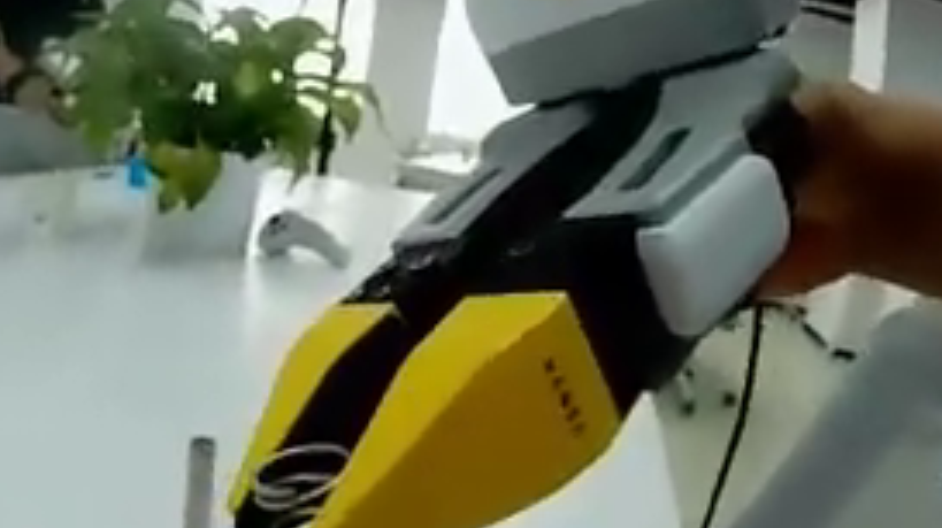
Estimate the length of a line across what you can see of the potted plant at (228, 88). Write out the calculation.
True size ≈ 24.9 cm
Opposite edges: (140, 154), (318, 23)
Size in the image = sqrt((318 - 140)^2 + (154 - 23)^2) = 221 px
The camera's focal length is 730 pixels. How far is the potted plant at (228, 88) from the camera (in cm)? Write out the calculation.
Distance from the camera = focal length * true size / size in the image = 730 * 24.9 / 221 = 82.2 cm
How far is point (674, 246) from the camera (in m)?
0.103
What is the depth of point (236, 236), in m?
0.886
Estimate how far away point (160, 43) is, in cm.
75.4
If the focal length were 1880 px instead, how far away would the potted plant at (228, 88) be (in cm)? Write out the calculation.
Distance from the camera = focal length * true size / size in the image = 1880 * 24.9 / 221 = 211.8 cm
